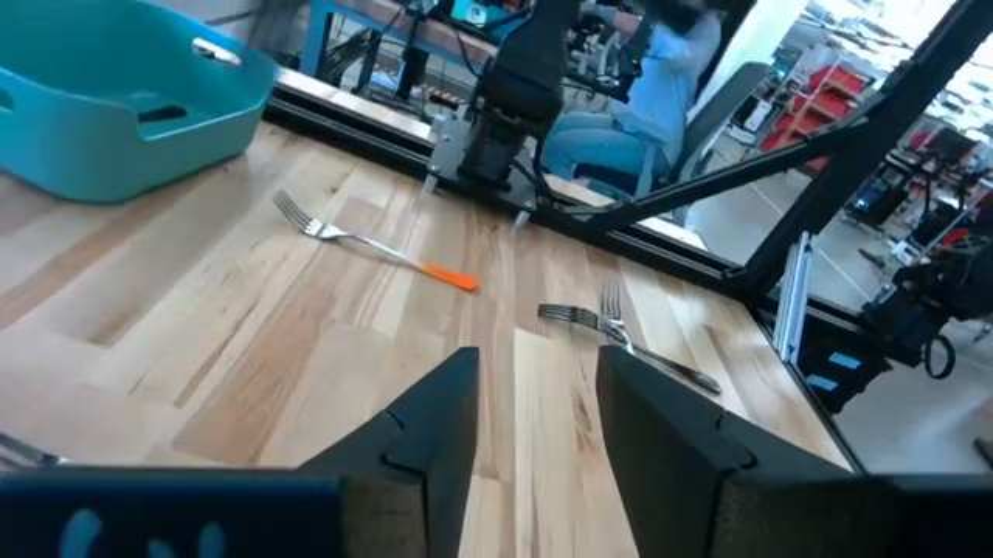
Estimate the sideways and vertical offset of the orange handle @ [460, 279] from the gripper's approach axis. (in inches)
It's 1.8 in to the left and 3.4 in down.

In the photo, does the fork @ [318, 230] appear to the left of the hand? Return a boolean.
true

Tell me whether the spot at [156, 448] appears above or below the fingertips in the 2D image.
In the 2D image, the spot at [156, 448] is below the fingertips.

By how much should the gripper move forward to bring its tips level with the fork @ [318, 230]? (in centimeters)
29.6 cm.

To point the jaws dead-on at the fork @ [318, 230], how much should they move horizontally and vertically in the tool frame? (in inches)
To line the gripper up with the fork @ [318, 230] in its own frame, it should move 6.2 in to the left and 1.6 in down.

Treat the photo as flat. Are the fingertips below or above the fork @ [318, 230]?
In the photo, the fingertips are below the fork @ [318, 230].

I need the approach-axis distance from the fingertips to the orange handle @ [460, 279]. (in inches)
Close to 12.0 in.

